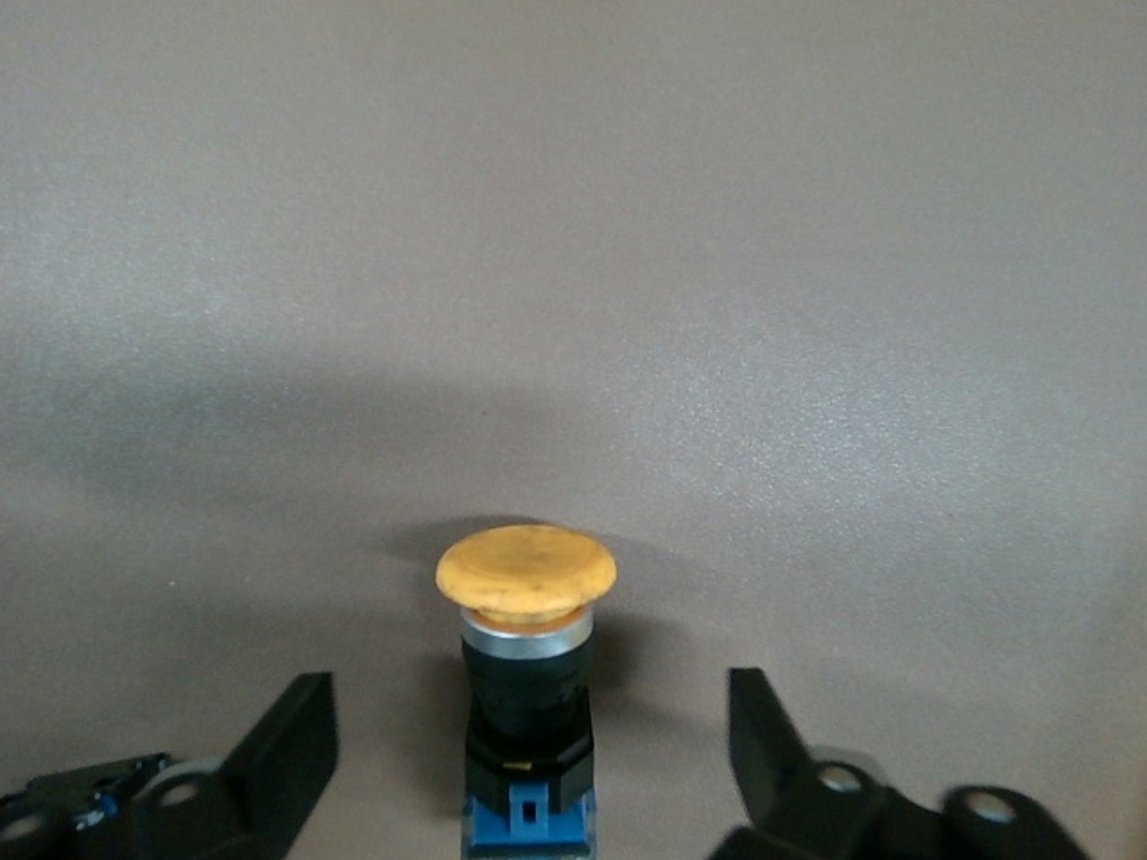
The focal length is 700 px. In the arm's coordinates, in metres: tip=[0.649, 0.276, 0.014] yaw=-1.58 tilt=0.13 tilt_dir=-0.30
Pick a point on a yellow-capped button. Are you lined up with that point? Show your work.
Yellow-capped button: at (526, 672)
Spot straight below the gripper: (532, 685)
Offset right in the picture ≈ -0.001 m
Offset up in the picture ≈ 0.010 m
Picture right, in the arm's axes = (cos(yaw), sin(yaw)) = (cos(-1.58), sin(-1.58)) = (-0.009, -1.000)
Picture up, in the arm's axes = (-sin(yaw), cos(yaw)) = (1.000, -0.009)
Move = offset right × picture right + offset up × picture up = -0.001 × (-0.009, -1.000) + 0.010 × (1.000, -0.009) = (0.010, 0.001) m
Target = tip + move = (0.649, 0.276) + (0.010, 0.001) = (0.659, 0.277) m
Length of the move = √(0.010² + 0.001²) = 0.010 m
Lined up (within 0.02 m)? 0.010 < 0.02, so yes
